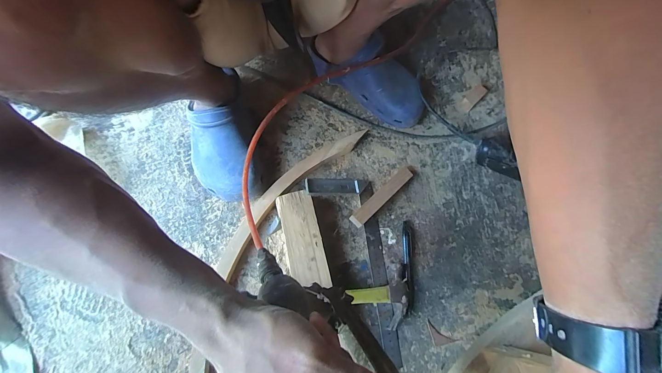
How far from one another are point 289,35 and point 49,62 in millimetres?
326

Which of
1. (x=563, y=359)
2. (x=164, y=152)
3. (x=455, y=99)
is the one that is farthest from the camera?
(x=455, y=99)

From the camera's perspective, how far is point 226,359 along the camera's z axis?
0.19m

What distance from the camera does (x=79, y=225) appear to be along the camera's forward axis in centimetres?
21.1

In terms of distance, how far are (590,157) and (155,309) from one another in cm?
26.0

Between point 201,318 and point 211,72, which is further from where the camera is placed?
point 211,72

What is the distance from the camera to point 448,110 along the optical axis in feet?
1.95

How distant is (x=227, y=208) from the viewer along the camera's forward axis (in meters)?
0.51

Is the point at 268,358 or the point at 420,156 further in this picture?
the point at 420,156

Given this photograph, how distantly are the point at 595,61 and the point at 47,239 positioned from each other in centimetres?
33.2

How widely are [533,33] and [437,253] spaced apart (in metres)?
0.40

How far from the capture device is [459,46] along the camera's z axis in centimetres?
64.1

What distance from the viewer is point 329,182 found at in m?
0.50

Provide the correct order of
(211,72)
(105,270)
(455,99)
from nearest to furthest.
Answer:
(105,270)
(211,72)
(455,99)

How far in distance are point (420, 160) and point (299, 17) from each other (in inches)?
12.40

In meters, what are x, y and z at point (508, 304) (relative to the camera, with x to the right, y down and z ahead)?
(0.283, 0.187, 0.472)

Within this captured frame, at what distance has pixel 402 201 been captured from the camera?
1.718 ft

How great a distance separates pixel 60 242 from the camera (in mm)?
205

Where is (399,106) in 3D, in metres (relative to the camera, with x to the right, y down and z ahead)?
(0.121, -0.142, 0.526)

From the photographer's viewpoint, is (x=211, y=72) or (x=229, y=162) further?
(x=229, y=162)

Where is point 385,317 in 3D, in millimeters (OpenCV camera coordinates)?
(84, 201, 454)

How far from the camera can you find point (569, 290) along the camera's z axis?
141mm
